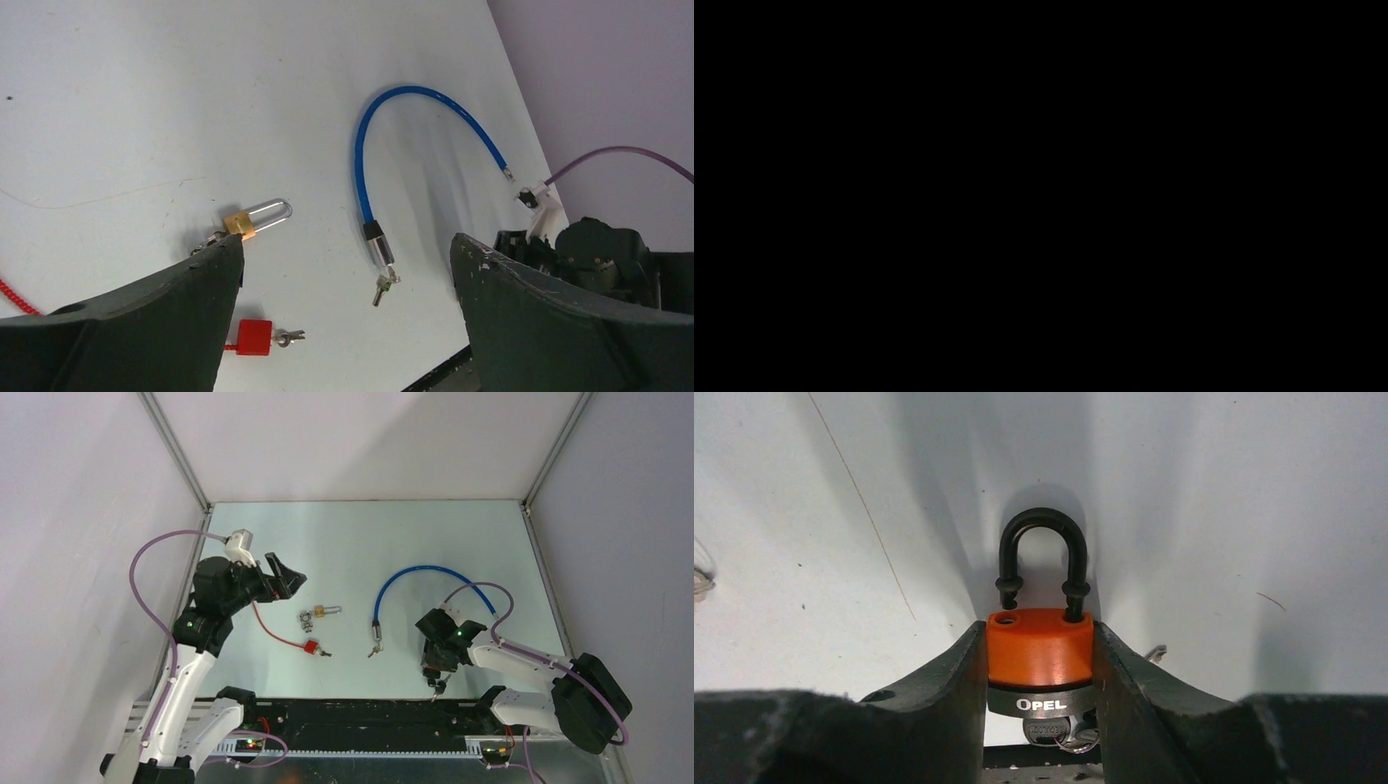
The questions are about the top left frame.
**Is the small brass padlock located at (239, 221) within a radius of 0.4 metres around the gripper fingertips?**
yes

